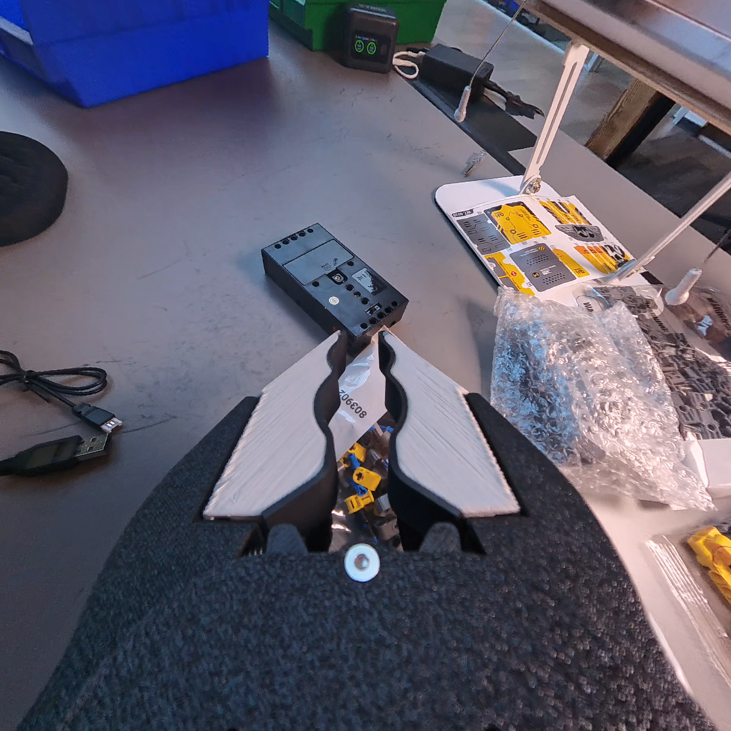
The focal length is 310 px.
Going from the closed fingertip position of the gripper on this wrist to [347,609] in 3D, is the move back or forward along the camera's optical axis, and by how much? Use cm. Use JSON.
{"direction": "back", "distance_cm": 10.6}

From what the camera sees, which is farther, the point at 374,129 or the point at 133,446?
the point at 374,129

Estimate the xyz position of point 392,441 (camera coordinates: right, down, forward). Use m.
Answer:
(0.007, 0.020, 0.080)

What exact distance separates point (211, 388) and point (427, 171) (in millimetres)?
342

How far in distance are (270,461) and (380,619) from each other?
0.134 feet

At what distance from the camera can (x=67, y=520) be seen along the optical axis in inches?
6.10

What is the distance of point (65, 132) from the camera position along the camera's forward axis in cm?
29.4

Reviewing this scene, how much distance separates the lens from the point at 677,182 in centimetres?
205.0

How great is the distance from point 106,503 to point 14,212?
0.738 feet

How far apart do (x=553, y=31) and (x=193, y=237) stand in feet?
16.857

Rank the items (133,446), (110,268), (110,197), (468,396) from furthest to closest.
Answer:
(110,197)
(110,268)
(133,446)
(468,396)

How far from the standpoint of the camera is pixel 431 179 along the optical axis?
35.7 centimetres

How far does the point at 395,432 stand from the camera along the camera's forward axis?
0.086 m

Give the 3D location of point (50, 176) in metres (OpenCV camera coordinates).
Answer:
(-0.254, -0.153, 0.247)

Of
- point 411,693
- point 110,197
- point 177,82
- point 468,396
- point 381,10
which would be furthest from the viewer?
point 381,10

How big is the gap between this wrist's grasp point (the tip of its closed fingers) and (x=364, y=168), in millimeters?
283

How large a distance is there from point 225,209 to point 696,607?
0.442 meters

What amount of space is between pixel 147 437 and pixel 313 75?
0.523 metres

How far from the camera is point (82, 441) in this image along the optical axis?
167 mm

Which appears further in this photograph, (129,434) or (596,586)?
(129,434)

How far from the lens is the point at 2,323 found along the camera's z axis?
197 mm

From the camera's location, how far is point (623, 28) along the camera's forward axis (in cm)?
17.6

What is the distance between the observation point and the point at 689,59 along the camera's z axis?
15.8 centimetres

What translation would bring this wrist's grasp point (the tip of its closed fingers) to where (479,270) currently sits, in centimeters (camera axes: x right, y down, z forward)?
(11.0, -7.8, 14.4)

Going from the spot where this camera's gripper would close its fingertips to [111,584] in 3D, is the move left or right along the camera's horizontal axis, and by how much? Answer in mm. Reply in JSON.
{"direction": "left", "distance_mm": 43}

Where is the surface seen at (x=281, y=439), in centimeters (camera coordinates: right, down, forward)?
(-2.2, 1.9, 8.0)

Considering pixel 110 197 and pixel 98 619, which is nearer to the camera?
pixel 98 619
